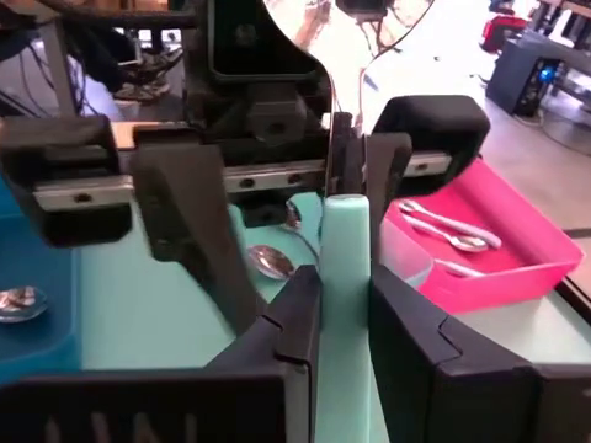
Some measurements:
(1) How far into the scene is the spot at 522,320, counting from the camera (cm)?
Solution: I'd say 42.5 cm.
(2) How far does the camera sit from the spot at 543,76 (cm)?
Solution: Approximately 297.6 cm.
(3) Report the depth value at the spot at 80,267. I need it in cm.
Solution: Looks like 40.4 cm.
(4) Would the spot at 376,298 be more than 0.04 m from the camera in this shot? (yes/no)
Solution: yes
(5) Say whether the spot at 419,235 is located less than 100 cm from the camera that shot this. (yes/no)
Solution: yes
